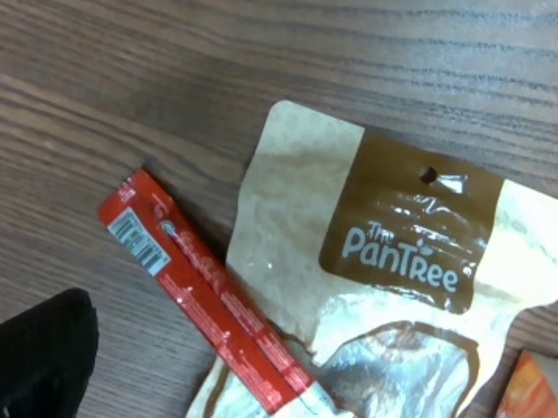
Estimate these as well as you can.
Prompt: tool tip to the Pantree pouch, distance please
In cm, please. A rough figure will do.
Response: 13 cm

